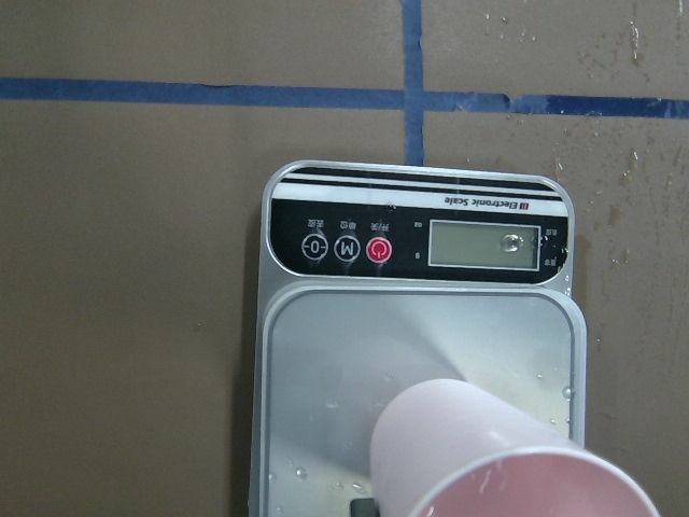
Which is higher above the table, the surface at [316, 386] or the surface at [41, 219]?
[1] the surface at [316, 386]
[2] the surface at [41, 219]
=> [1]
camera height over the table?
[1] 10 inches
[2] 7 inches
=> [1]
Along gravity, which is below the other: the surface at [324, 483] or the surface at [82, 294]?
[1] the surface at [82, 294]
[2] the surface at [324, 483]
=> [1]
